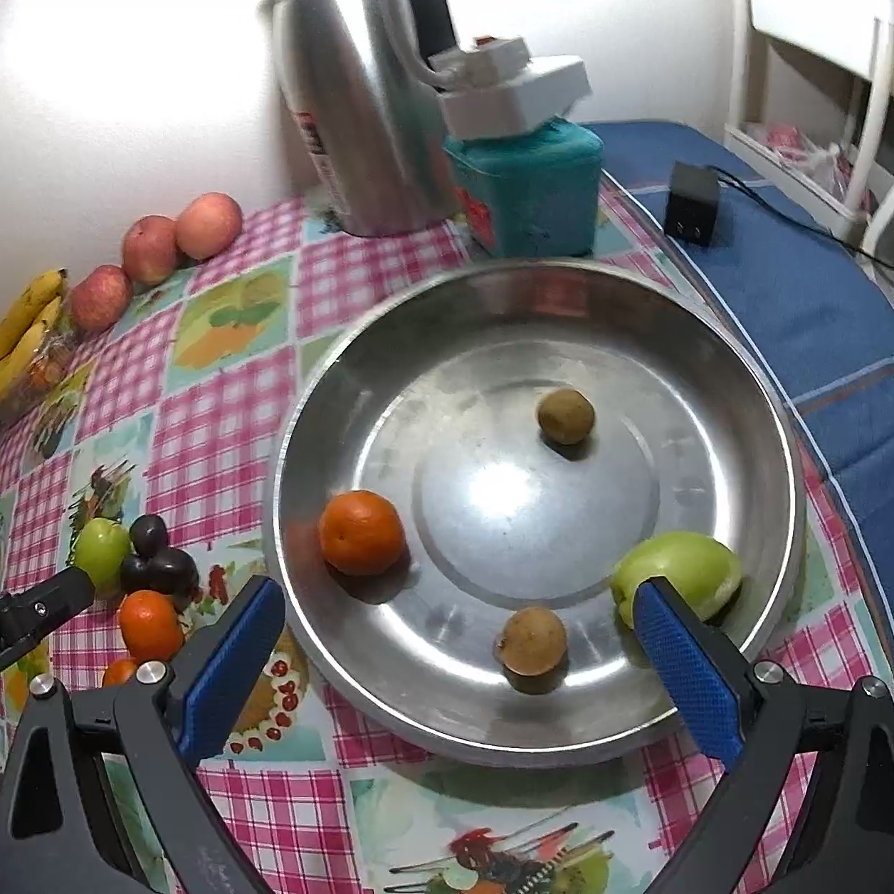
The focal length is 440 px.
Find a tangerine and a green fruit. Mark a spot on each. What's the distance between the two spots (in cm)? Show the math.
Tangerine: pixel (360, 529), depth ≈ 16.7 cm
Green fruit: pixel (705, 571), depth ≈ 13.2 cm
Difference across the image ≈ 12.5 cm
Depth difference = 16.7 - 13.2 = 3.5 cm
Distance = √(difference across the image² + depth difference²) = √(12.5² + 3.5²) = 13.0 cm
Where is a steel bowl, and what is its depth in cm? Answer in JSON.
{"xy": [420, 407], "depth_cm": 22.4}
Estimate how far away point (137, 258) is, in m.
0.329
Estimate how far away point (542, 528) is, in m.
0.185
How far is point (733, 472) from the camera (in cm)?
17.0
